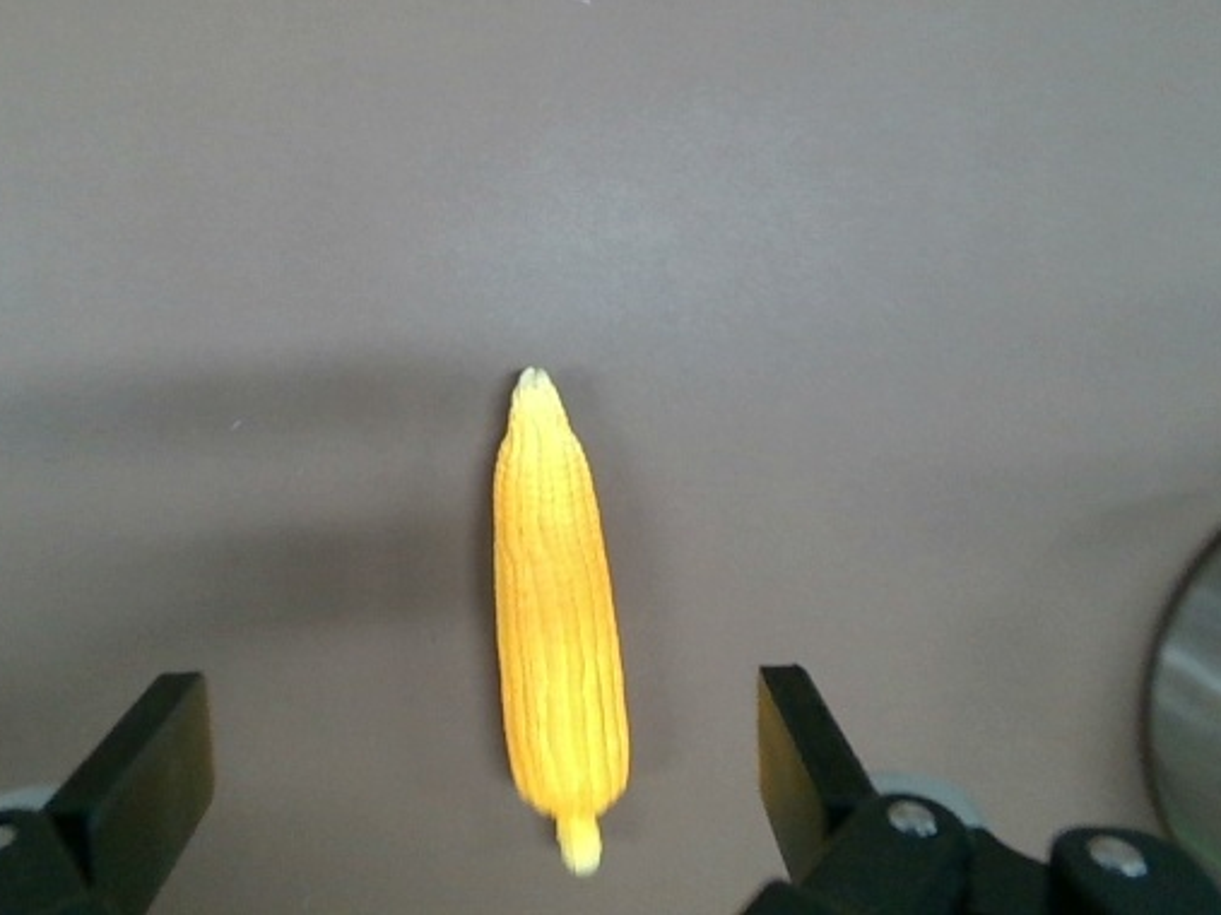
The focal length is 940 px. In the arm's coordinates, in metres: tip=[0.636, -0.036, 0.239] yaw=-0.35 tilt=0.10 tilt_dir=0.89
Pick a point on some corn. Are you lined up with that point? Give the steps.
Corn: at (559, 651)
Where the gripper would land: (500, 478)
Error right in the image ≈ 0.022 m
Error up in the image ≈ -0.066 m
Image right, in the arm's axes = (cos(yaw), sin(yaw)) = (cos(-0.35), sin(-0.35)) = (0.939, -0.343)
Image up, in the arm's axes = (-sin(yaw), cos(yaw)) = (0.343, 0.939)
Move = error right × image right + error up × image up = 0.022 × (0.939, -0.343) + (-0.066) × (0.343, 0.939) = (-0.002, -0.070) m
Goal = tip + move = (0.636, -0.036) + (-0.002, -0.070) = (0.634, -0.106) m
Length of the move = √((-0.002)² + (-0.070)²) = 0.070 m
Lined up (within 0.02 m)? 0.070 ≥ 0.02, so no
